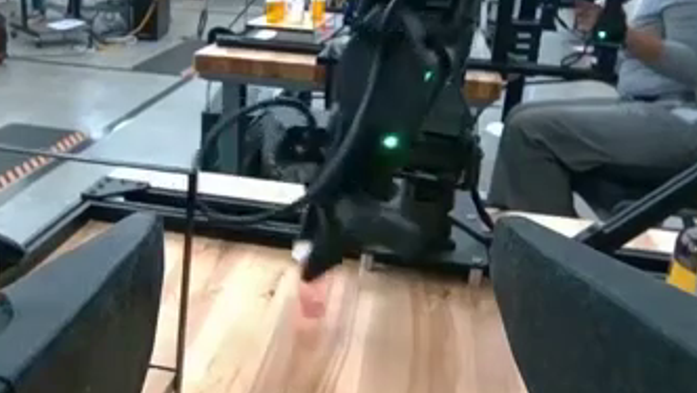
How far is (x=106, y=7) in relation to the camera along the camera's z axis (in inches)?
213.14

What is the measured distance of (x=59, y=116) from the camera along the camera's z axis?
3728 millimetres

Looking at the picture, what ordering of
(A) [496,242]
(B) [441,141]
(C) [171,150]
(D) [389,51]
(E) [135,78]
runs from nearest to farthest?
(A) [496,242] → (D) [389,51] → (B) [441,141] → (C) [171,150] → (E) [135,78]

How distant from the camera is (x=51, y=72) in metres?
4.599

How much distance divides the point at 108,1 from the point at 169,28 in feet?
1.904

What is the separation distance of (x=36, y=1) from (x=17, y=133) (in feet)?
7.620

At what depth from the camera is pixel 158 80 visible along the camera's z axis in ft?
14.856

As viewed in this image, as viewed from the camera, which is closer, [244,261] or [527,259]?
[527,259]

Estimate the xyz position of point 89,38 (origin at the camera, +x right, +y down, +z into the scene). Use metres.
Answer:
(-2.157, -1.303, 5.370)

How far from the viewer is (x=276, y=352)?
22.02 inches

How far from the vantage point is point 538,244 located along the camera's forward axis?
96 millimetres

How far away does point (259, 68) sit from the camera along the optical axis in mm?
1698

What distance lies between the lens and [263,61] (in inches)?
66.45

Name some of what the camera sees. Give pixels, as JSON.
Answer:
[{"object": "person", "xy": [656, 40]}]

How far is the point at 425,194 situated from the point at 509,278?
1.940ft

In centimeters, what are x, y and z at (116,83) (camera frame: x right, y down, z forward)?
(-156.6, -76.0, 440.3)

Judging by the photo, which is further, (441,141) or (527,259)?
(441,141)

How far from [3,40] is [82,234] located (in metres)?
4.827
